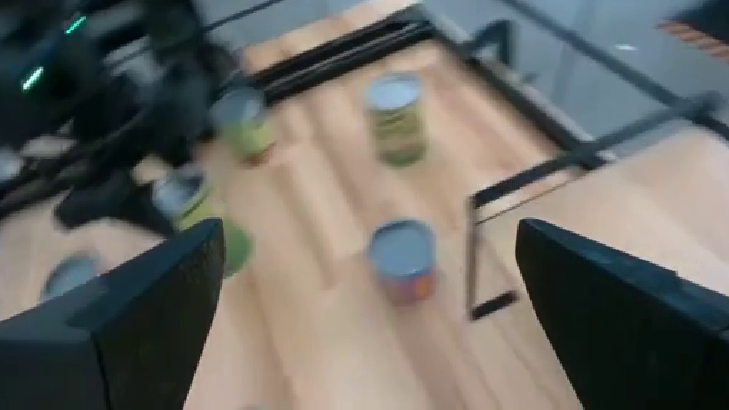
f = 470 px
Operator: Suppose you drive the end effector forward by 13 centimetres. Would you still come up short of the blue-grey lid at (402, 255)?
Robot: yes
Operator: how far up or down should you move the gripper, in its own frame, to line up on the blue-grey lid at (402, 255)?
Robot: down 18.9 centimetres
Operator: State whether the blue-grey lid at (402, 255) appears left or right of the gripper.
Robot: right
